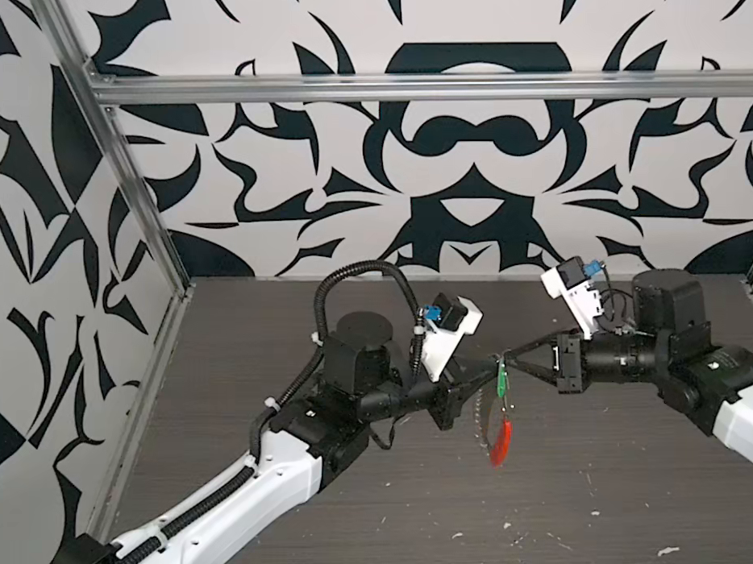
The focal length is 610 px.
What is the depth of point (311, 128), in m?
1.034
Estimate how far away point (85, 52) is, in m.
0.926
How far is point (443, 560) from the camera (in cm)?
87.6
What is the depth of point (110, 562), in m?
0.445
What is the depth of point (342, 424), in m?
0.603
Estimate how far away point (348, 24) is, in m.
0.905
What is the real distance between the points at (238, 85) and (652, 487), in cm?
90.1
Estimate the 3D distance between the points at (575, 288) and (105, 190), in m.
0.846
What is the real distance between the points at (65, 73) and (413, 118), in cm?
53.1
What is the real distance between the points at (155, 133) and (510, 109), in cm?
60.2
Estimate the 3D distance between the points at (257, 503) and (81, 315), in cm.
63.8
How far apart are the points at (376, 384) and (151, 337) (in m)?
0.767
